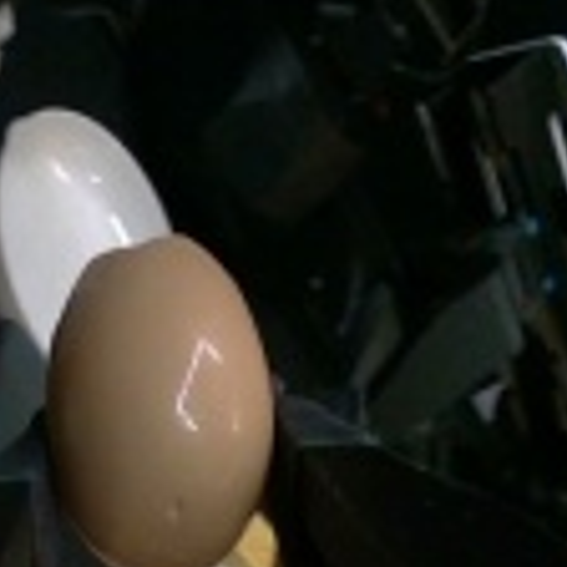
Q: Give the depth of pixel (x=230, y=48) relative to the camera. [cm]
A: 51.5
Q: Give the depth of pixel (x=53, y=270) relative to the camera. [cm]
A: 36.7
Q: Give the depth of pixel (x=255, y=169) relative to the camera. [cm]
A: 51.4
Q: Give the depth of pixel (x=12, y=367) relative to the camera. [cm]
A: 30.8
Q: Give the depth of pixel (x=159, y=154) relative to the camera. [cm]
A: 47.8
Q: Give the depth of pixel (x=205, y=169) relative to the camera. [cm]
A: 49.1
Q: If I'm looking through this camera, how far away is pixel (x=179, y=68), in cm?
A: 49.9
